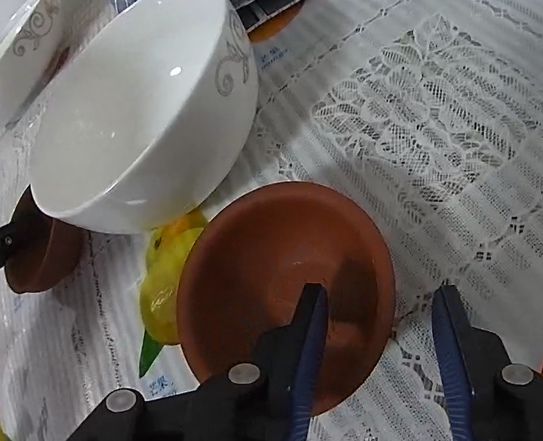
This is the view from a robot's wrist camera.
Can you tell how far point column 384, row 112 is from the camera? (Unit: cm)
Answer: 15.4 centimetres
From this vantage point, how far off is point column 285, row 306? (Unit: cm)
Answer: 13.3 centimetres
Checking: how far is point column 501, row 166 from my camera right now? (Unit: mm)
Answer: 122 millimetres
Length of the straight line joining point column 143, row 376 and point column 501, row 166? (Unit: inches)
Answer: 6.7 inches
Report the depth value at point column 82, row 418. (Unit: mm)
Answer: 182 millimetres
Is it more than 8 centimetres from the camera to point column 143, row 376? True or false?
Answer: true
